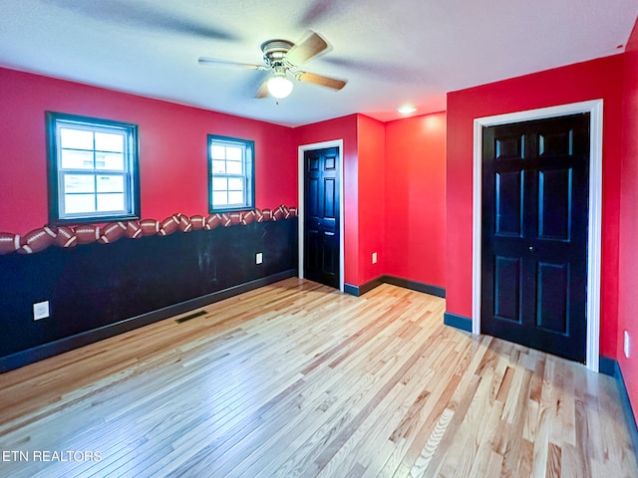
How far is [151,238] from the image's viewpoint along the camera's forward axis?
3330mm

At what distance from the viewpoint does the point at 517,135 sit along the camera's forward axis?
2.66 metres

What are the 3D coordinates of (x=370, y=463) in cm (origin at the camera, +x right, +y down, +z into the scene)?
(26, 112, 158)

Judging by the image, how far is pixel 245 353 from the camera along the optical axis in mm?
2686

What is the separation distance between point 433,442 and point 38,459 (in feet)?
6.74

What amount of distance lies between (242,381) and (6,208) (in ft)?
7.45

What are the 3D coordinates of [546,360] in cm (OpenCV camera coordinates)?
(181, 97, 252)

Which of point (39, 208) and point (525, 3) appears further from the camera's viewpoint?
point (39, 208)

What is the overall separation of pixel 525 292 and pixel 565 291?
274 mm

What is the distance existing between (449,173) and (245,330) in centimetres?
251

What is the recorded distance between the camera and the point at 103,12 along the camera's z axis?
5.71 feet

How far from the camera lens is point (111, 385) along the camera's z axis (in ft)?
7.34

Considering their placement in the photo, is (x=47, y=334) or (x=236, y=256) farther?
(x=236, y=256)

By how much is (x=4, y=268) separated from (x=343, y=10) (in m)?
3.06

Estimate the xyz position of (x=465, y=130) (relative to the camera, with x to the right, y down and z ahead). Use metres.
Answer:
(1.36, -1.00, 2.95)

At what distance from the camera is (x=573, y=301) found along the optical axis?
8.17 ft

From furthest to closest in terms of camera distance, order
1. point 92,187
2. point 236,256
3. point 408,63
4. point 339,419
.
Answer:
1. point 236,256
2. point 92,187
3. point 408,63
4. point 339,419

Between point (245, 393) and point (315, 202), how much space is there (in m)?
2.99

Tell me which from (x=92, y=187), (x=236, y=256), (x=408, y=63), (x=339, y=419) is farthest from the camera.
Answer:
(x=236, y=256)

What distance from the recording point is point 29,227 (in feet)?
8.43

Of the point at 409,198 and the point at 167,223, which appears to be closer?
the point at 167,223

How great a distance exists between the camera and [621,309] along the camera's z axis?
2195 millimetres

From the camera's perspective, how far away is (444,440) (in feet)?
5.64
